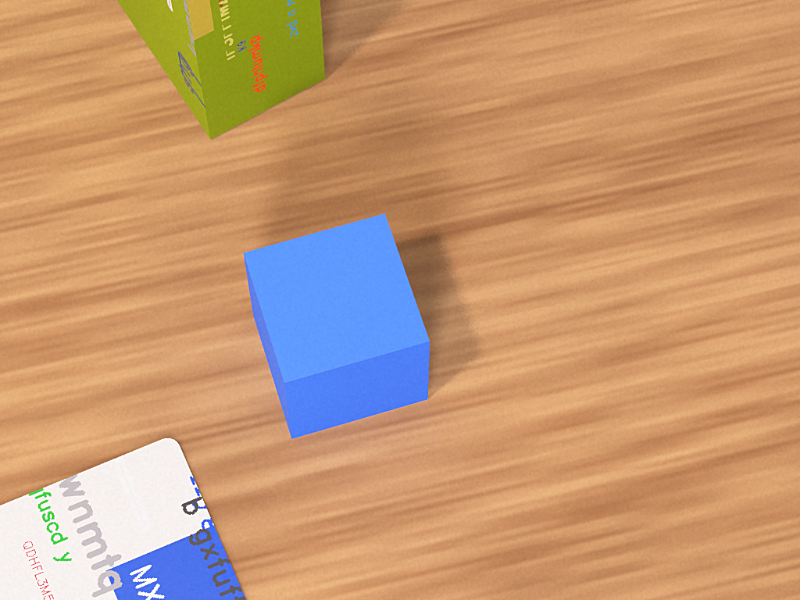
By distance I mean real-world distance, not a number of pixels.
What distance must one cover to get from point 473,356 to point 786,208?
0.09m

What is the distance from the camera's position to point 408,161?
0.53 meters

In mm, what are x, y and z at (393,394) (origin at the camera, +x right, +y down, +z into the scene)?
(-2, 23, 493)

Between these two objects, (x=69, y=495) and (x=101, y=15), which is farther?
(x=101, y=15)

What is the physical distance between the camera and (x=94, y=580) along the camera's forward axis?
0.48 m

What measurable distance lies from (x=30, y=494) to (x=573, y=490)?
0.430 ft

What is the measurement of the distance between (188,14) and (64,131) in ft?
0.23

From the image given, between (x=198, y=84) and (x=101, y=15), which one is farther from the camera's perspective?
(x=101, y=15)

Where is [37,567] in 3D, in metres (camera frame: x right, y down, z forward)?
(-0.086, 0.063, 0.483)

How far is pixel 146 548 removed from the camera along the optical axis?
48.5 centimetres

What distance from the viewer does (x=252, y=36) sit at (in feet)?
1.65

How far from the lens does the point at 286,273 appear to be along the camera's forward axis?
47.8 cm

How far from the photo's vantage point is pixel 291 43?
0.52m

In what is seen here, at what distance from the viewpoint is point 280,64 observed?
522 millimetres

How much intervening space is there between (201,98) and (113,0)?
0.181ft

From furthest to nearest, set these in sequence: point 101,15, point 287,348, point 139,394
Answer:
point 101,15 > point 139,394 > point 287,348

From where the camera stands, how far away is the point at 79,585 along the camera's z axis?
0.48 m

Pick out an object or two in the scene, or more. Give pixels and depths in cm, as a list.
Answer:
- cube (338, 325): 47.2 cm
